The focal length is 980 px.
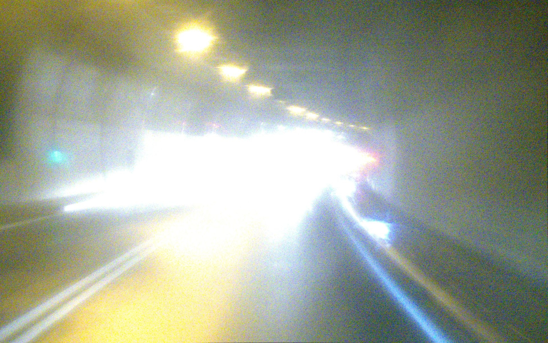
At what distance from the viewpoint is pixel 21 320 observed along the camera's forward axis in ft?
28.5

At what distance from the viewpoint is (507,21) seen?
494 inches

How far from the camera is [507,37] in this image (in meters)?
13.0

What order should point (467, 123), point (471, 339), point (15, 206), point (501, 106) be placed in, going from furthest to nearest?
point (15, 206), point (467, 123), point (501, 106), point (471, 339)

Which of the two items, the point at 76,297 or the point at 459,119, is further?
the point at 459,119

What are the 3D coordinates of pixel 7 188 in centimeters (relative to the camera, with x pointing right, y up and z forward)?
(-697, -54, 2579)

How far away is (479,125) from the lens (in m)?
15.6

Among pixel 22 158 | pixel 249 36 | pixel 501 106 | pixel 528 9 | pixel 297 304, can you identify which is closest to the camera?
pixel 297 304

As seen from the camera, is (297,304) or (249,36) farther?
(249,36)

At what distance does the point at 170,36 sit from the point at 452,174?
13.1m

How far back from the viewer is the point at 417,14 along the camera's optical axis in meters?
19.9

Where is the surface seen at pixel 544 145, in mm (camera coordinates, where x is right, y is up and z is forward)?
(3176, 257, 11398)

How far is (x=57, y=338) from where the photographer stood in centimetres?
834

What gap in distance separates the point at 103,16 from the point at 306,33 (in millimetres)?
6431

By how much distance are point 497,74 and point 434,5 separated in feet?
13.8

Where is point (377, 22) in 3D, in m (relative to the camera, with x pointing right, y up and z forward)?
(2.71, 3.72, 25.16)

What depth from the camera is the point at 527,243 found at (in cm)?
1183

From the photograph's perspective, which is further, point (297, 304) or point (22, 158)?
point (22, 158)

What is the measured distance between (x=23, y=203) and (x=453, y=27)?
1391cm

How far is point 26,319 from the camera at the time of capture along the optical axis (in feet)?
28.4

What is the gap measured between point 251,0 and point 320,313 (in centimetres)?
1408

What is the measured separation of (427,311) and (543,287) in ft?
5.10

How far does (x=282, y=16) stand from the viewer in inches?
973
